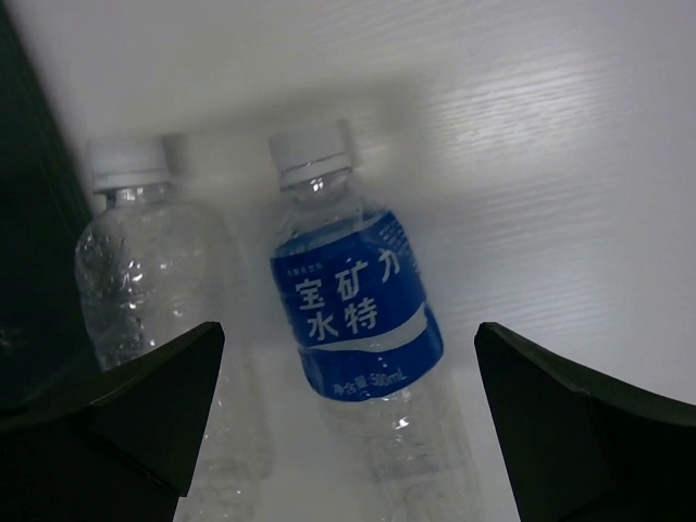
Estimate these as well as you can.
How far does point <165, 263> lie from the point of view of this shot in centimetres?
I'd say 18.5 cm.
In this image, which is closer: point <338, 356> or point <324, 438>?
Point <338, 356> is closest.
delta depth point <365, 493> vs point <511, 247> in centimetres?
Looks like 5.7 cm.
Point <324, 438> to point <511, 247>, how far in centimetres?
Roughly 15.5 cm in a straight line.
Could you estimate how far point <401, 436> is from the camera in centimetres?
19.6 cm or so.
